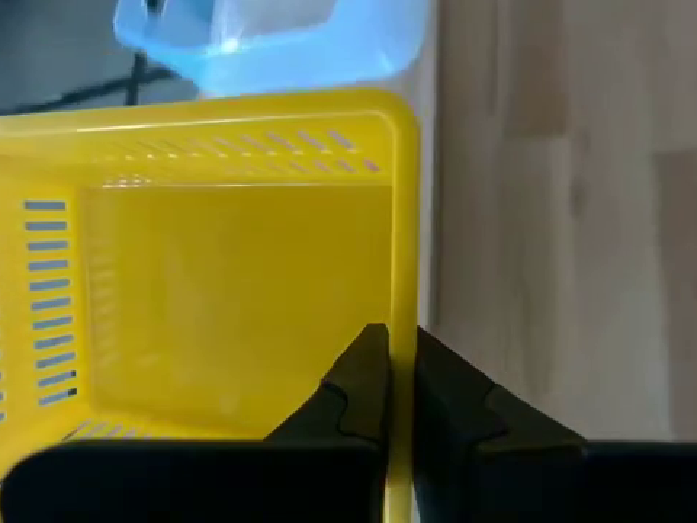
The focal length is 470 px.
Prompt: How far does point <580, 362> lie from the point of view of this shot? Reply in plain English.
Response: Looks like 26.0 cm.

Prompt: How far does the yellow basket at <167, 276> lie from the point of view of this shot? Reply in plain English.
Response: Looks like 19.0 cm.

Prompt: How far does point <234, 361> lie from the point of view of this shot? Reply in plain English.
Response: Looks like 18.0 cm.

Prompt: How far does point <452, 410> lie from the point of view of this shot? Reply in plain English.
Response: Looks like 6.7 cm.

